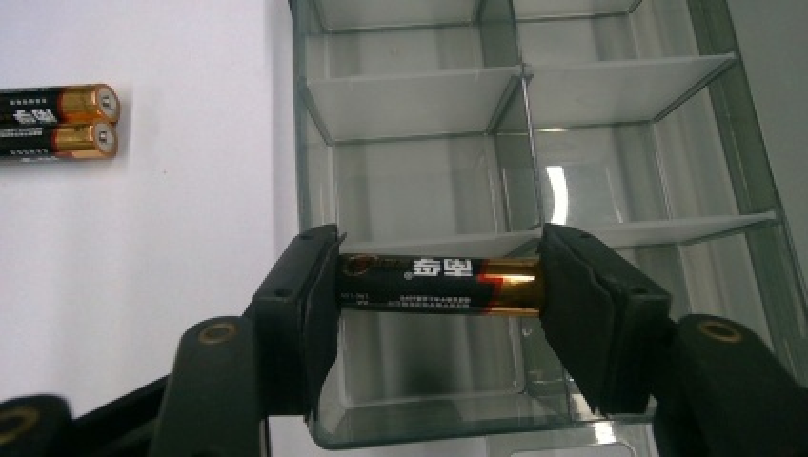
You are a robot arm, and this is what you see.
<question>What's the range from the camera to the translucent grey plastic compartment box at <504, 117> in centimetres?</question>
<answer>about 14.3 centimeters</answer>
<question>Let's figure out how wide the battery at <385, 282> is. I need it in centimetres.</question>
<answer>about 1.1 centimeters</answer>
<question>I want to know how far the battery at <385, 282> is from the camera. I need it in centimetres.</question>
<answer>about 8.4 centimeters</answer>
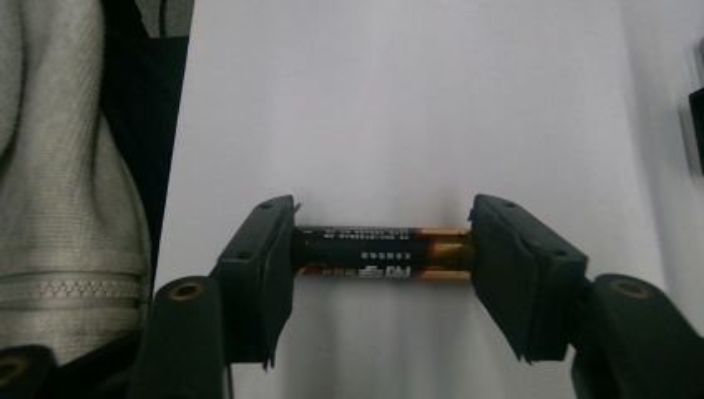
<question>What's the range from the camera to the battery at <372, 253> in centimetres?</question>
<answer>about 9.6 centimeters</answer>
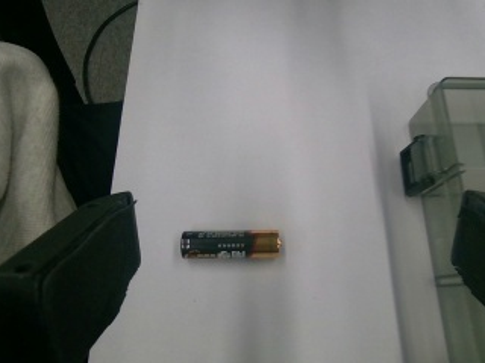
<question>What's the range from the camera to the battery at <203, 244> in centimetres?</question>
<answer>about 16.3 centimeters</answer>
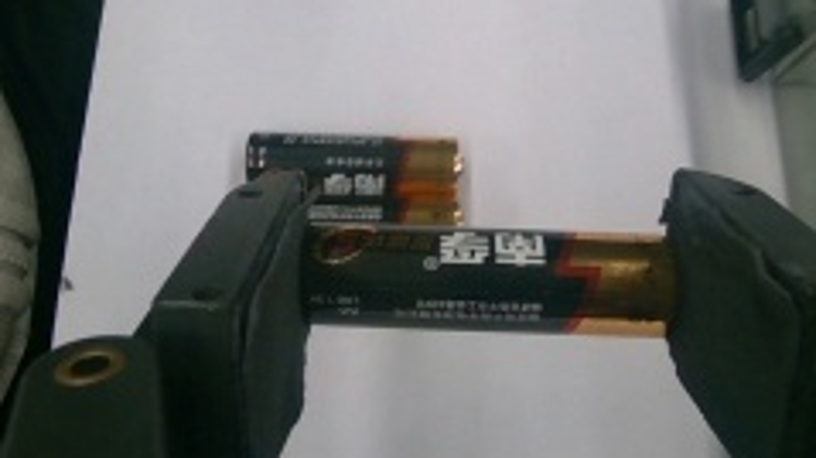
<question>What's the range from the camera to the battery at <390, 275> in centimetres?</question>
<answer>about 8.4 centimeters</answer>
